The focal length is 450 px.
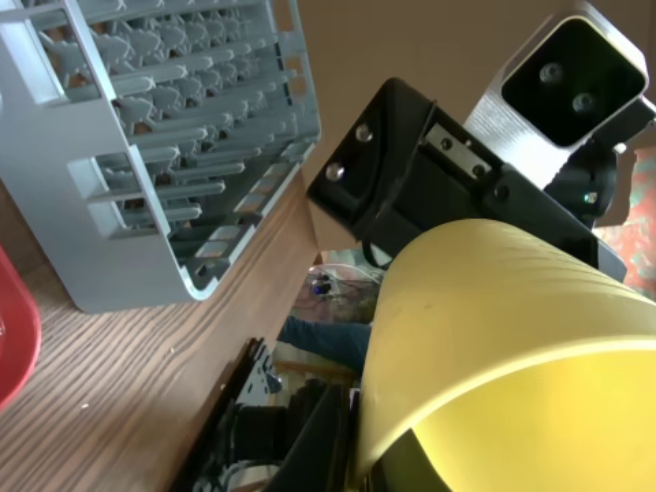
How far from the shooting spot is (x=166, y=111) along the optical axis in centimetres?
47.8

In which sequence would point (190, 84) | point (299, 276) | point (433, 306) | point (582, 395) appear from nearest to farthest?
point (433, 306) → point (582, 395) → point (190, 84) → point (299, 276)

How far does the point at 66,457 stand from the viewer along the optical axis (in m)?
0.346

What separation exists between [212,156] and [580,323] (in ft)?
1.593

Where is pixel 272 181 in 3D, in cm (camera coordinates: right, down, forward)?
(-6.8, -8.1, 56.1)

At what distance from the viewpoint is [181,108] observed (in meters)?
0.496

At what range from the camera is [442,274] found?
0.097m

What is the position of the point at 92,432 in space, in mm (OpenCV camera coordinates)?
(-190, 151, 371)

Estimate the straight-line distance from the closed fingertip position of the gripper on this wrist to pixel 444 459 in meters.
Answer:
0.038

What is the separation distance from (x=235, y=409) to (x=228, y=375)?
57 millimetres

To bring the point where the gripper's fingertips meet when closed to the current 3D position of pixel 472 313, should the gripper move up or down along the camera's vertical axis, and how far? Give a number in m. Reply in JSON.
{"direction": "up", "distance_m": 0.023}

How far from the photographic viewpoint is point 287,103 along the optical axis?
2.319 feet

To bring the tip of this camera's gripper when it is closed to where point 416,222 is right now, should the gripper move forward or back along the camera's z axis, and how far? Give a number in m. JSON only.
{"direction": "forward", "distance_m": 0.107}

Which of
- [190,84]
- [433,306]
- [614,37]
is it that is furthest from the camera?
[190,84]

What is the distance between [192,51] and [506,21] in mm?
496

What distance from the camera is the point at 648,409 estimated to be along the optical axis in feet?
0.309

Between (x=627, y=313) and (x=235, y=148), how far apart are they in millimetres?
528

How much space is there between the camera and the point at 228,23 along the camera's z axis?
0.585 meters

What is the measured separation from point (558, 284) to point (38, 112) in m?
0.319

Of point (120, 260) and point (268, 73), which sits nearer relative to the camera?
point (120, 260)

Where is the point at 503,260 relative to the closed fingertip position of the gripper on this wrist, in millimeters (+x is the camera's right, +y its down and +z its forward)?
(31, -31, -4)

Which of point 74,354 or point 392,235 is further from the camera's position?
point 74,354

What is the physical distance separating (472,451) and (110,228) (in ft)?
0.969

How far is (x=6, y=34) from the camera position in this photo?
0.877 ft

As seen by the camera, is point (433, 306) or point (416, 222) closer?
point (433, 306)

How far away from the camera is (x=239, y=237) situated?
436 millimetres

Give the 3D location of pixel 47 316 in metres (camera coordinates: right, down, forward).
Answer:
(-0.207, 0.052, 0.341)
